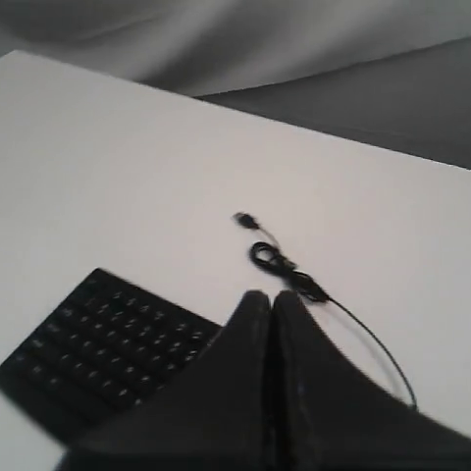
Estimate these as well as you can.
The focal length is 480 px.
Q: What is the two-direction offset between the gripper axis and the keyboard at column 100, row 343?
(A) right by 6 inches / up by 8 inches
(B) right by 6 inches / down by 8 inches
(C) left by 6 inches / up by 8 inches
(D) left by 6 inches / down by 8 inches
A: D
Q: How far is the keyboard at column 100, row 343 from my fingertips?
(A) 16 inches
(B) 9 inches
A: A
